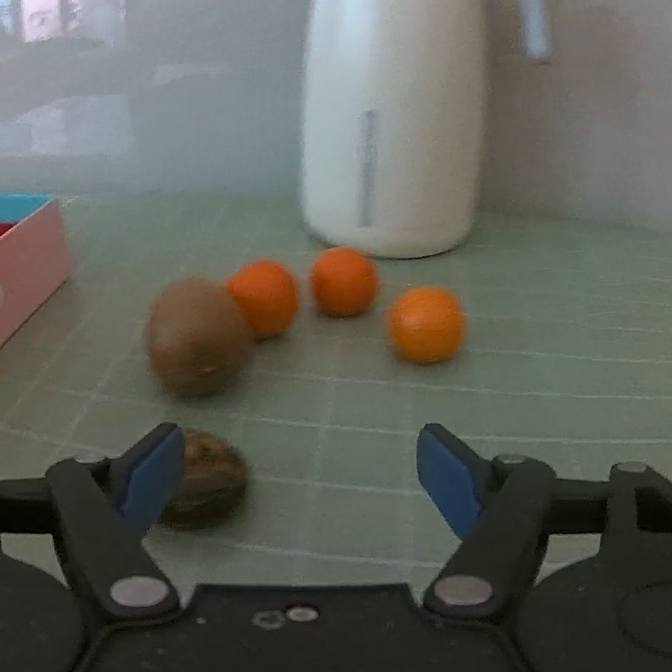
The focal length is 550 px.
Query: Which sideways nudge to the kiwi at (198, 337) is the risky one with the white thermos jug at (395, 64) nearby, left or right from the camera's view? Format: JSON
Result: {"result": "right"}
Query: If a scanner read the photo column by column starting from the right, which would it reach first: the kiwi at (198, 337) or the white thermos jug at (395, 64)? Format: JSON
Result: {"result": "the white thermos jug"}
Query: With y pointing up, when moving the mouse from the kiwi at (198, 337) to the white thermos jug at (395, 64), is the vertical offset negative or positive? Format: JSON
Result: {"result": "positive"}
Query: Which of the kiwi at (198, 337) or the white thermos jug at (395, 64) sits with a smaller gap to the image's upper border? Format: JSON
Result: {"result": "the white thermos jug"}
